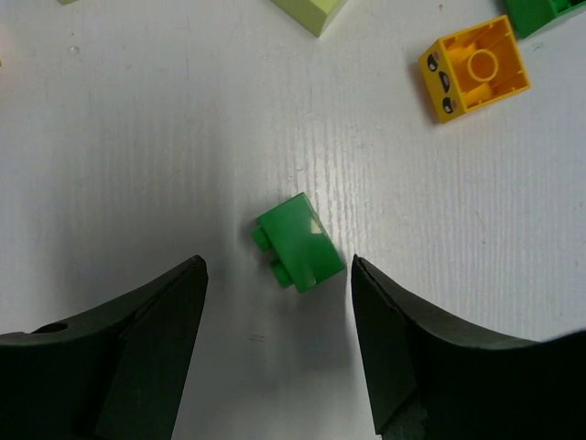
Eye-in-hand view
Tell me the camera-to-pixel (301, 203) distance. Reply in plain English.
That's 0.131 meters.
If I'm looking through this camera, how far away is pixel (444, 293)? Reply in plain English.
Depth: 0.168 meters.
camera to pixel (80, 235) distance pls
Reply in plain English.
It's roughly 0.149 meters from the lens.
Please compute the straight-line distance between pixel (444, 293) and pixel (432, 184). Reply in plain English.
Just about 0.051 meters.
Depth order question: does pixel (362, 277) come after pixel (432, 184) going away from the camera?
No
